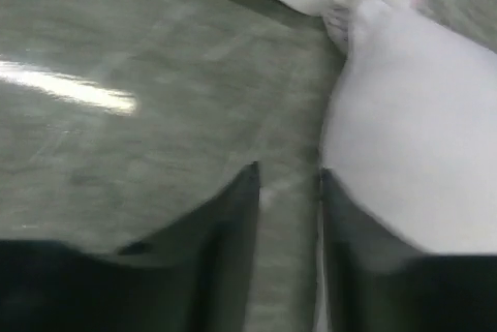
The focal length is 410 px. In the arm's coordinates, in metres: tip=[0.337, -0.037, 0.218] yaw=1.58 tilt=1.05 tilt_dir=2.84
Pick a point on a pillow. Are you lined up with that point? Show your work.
Pillow: pixel (472, 146)
Where the gripper would land if lowered vertically: (182, 168)
Gap right in the image ≈ 0.159 m
Gap up in the image ≈ 0.017 m
Image right, in the arm's axes = (cos(yaw), sin(yaw)) = (cos(1.58), sin(1.58)) = (-0.009, 1.000)
Image up, in the arm's axes = (-sin(yaw), cos(yaw)) = (-1.000, -0.009)
Move = gap right × image right + gap up × image up = 0.159 × (-0.009, 1.000) + 0.017 × (-1.000, -0.009) = (-0.018, 0.159) m
Target = tip + move = (0.337, -0.037) + (-0.018, 0.159) = (0.319, 0.122) m
Distance to move = √((-0.018)² + 0.159²) = 0.160 m
Lined up (within 0.02 m)? 0.160 ≥ 0.02, so no
